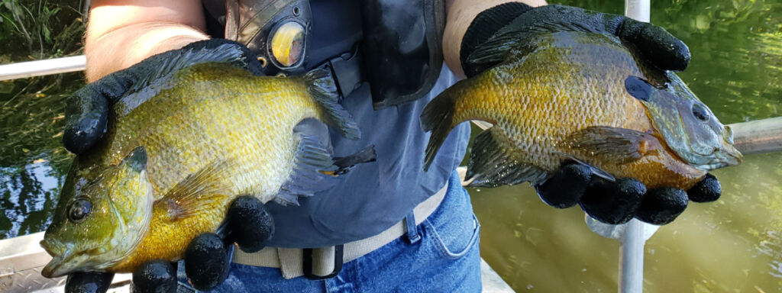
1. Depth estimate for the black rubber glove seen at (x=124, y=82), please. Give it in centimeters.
56.4 cm.
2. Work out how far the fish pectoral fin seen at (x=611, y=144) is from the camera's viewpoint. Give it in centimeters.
57.7 cm.
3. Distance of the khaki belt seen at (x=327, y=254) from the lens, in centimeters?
69.1 cm.
